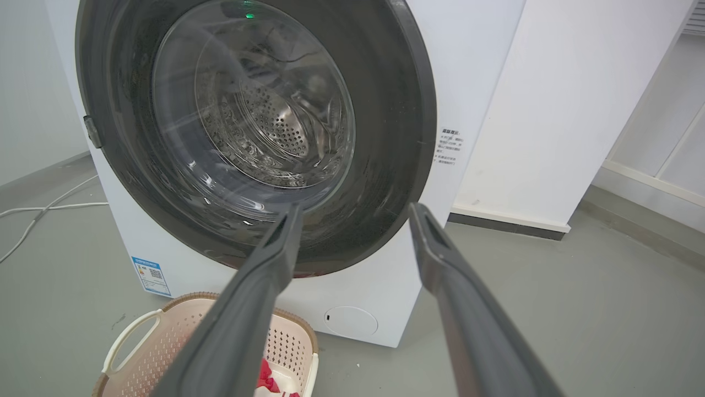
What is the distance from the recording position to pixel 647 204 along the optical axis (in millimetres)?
1139

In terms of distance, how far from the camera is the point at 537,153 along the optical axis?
0.887m

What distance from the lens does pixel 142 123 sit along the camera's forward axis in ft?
1.281

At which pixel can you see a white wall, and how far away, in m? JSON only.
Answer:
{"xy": [551, 110], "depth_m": 0.813}

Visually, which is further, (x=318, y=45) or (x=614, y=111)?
(x=614, y=111)

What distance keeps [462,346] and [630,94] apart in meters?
1.103

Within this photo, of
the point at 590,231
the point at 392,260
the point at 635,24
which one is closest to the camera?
the point at 392,260

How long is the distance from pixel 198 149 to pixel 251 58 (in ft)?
0.574

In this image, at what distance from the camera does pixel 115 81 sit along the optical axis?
0.356 m

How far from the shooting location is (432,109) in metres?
0.286

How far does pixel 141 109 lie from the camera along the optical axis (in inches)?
15.02

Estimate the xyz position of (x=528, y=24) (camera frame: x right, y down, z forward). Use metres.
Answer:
(0.480, -0.456, 0.707)

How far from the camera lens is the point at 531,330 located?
687mm

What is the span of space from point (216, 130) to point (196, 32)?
14.2 cm

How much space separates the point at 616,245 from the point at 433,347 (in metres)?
0.976

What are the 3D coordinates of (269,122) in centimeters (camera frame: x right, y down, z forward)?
(-12.3, -11.2, 42.0)

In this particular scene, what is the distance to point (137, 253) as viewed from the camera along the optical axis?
57.1 cm

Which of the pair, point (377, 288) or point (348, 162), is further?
point (377, 288)
